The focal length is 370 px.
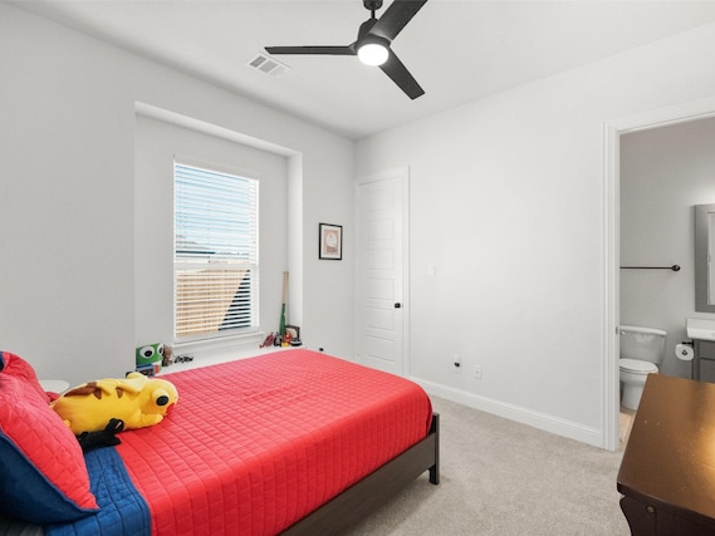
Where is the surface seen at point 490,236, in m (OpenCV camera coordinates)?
(1.19, -0.28, 3.24)

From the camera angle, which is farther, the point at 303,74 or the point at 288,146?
the point at 288,146

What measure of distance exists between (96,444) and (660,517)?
6.10 ft

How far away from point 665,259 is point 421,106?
2.82 m

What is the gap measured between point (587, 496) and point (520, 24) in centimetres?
284

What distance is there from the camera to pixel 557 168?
2828mm

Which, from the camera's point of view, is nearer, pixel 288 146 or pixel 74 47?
pixel 74 47

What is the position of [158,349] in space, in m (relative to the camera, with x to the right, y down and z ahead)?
(-1.66, 0.68, 3.10)

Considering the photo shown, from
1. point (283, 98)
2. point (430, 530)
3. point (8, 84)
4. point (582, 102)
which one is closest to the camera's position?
point (430, 530)

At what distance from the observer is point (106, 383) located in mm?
1680

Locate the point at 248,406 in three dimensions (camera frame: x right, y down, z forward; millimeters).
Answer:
(-567, 717, 1911)

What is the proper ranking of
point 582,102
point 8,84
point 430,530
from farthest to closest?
point 582,102 > point 8,84 > point 430,530

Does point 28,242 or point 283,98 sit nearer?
point 28,242

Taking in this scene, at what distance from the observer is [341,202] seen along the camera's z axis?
14.0ft

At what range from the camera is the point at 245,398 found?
2.02 metres

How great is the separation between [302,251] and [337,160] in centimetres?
119

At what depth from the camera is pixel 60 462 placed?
112 cm

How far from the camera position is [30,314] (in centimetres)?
229

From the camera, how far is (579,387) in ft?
8.95

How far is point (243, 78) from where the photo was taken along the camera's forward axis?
9.86 ft

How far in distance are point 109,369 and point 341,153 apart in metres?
3.08

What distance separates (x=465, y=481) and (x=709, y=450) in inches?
58.8

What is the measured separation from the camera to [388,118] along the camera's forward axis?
3.76 metres
